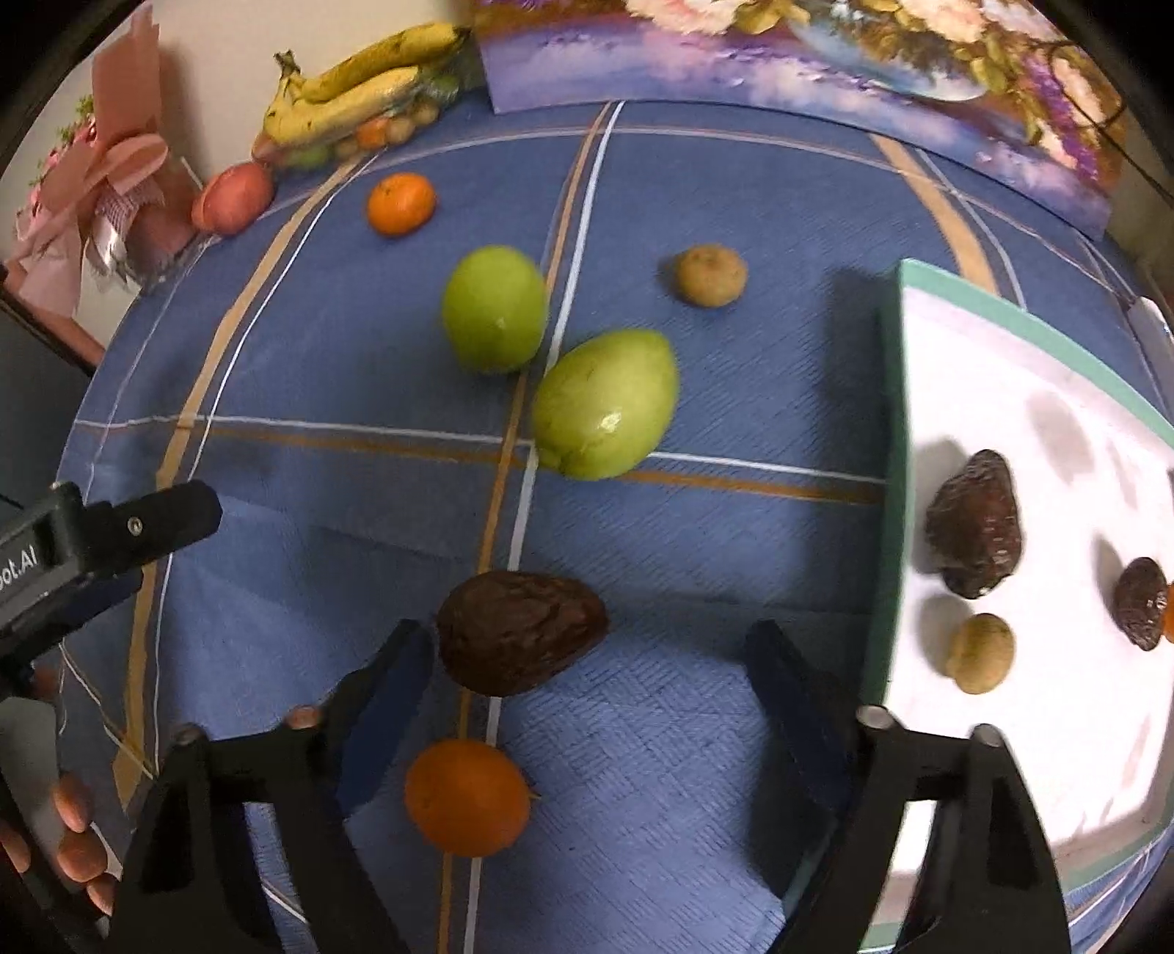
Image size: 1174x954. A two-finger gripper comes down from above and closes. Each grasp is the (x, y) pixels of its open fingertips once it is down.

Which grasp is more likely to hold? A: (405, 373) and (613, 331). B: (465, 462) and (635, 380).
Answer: A

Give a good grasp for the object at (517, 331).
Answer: [[432, 362], [578, 292]]

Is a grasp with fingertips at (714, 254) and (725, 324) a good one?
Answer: Yes

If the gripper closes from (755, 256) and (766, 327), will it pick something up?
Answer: No

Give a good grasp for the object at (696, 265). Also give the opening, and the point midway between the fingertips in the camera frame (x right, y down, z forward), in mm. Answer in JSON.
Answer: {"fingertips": [[617, 292], [796, 285]], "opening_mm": 72, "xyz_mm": [48, -84, 154]}

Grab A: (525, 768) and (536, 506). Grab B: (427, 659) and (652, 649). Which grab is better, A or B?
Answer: B

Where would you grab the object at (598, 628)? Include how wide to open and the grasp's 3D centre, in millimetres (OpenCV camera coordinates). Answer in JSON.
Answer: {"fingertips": [[415, 613], [661, 647]], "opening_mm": 75, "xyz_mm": [-16, 37, 125]}

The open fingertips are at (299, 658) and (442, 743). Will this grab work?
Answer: No

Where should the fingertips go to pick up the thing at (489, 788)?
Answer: [[403, 773], [571, 798]]

